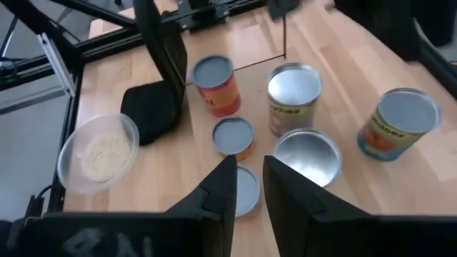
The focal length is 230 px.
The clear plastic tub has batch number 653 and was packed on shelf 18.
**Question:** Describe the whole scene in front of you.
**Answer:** Several cans of different heights stand on a light wooden surface, along with a shiny silver container. A clear tub with pale contents is on the left, near a flat black object. Dark gripper fingers reach in from the bottom, and parts of a black frame show at the top left.

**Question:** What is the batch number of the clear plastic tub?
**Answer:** The clear plastic tub's batch number is 653.

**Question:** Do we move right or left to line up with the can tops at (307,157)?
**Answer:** right

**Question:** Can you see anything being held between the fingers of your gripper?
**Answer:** No, I can't see anything held between my gripper's dark fingers.

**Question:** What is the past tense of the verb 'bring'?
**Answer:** The past tense of 'bring' is 'brought'.

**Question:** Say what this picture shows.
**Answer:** It shows a wooden table with several cans, a shiny metal container and a clear plastic tub on it, seen from above my dark gripper.

